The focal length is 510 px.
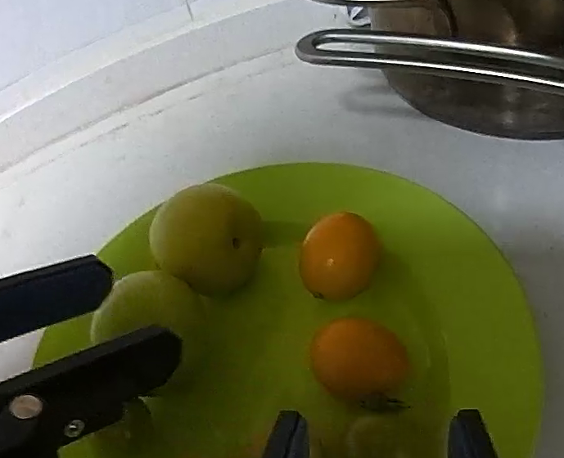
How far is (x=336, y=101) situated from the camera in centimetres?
33.3

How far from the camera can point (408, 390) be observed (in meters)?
0.17

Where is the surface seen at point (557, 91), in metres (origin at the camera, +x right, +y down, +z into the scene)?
(0.118, -0.064, 0.193)

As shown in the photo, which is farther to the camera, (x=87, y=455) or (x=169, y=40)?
(x=169, y=40)

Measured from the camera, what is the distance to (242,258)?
0.703 feet

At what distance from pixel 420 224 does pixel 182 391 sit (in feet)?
0.41

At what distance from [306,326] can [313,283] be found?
0.02 metres

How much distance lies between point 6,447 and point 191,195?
5.72 inches

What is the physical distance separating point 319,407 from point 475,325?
0.07 metres

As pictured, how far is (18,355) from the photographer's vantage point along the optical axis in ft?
0.82

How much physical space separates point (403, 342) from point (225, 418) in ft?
0.26

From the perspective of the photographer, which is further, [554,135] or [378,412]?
[554,135]

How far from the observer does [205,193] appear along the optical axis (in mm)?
215

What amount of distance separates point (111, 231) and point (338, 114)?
159 millimetres

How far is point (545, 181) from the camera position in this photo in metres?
0.24

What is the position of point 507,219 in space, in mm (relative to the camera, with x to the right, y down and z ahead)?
(109, -6, 229)

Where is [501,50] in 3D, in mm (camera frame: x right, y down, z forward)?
(99, -87, 212)

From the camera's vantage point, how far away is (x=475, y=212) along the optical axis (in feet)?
0.78

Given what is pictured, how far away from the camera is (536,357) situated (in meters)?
0.16

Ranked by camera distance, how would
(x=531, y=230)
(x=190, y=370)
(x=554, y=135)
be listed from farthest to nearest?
(x=554, y=135), (x=531, y=230), (x=190, y=370)

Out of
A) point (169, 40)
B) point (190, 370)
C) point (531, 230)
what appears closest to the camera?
point (190, 370)

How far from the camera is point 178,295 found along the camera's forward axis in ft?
0.62

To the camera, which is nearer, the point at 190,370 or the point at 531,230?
the point at 190,370
